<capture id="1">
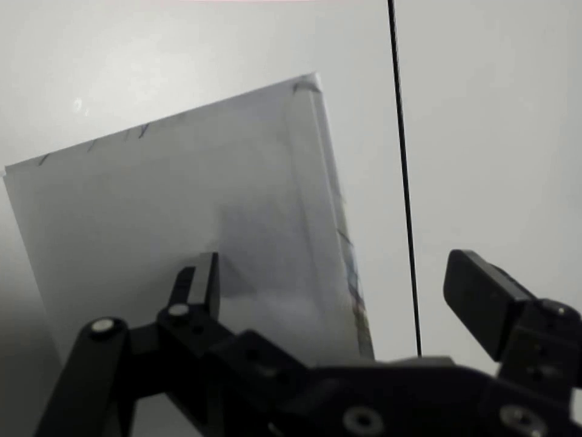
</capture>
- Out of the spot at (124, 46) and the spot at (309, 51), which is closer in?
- The spot at (124, 46).
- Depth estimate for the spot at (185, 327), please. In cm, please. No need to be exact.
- 11 cm.
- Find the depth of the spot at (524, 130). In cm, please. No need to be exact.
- 46 cm.
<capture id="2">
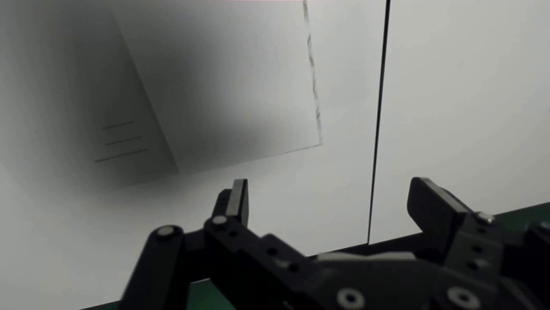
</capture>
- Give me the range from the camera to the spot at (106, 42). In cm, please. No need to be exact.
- 30 cm.
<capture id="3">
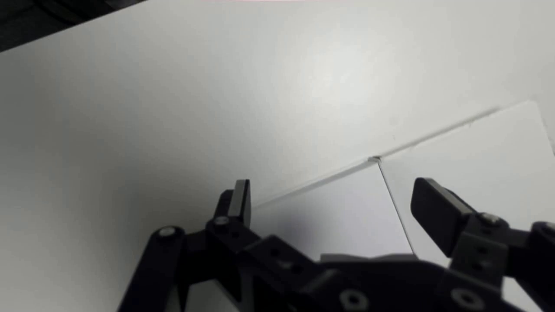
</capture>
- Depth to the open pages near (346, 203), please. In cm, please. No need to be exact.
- 34 cm.
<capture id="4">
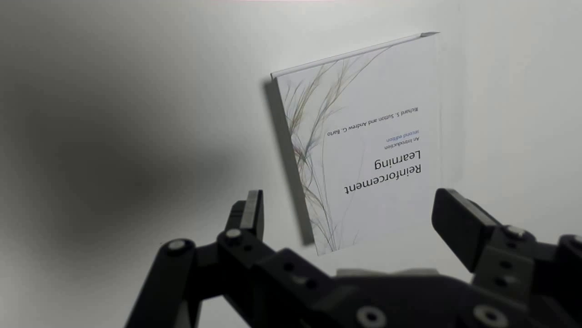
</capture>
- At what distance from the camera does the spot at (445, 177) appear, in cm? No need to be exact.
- 45 cm.
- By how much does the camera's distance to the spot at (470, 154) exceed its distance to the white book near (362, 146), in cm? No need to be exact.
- 8 cm.
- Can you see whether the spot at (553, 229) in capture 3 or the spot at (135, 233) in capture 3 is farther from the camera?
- The spot at (135, 233) in capture 3.
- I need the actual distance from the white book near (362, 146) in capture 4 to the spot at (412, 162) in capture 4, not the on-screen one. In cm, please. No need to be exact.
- 7 cm.
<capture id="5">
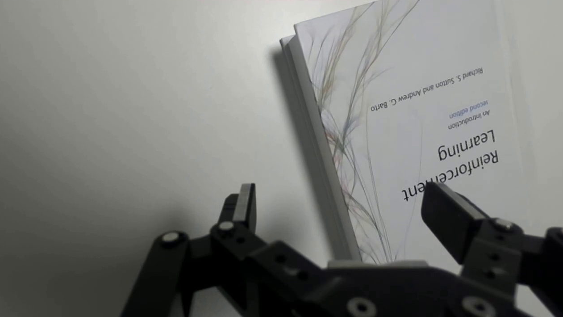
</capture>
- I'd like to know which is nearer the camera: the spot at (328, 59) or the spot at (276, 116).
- The spot at (328, 59).
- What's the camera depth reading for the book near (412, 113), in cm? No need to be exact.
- 24 cm.
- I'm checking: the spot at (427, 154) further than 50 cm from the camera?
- Nope.
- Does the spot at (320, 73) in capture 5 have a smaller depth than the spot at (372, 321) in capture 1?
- Yep.
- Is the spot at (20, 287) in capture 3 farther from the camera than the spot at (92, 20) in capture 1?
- Yep.
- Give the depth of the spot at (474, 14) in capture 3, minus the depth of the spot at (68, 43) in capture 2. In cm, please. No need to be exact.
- 8 cm.
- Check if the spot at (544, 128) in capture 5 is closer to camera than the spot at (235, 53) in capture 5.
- Nope.
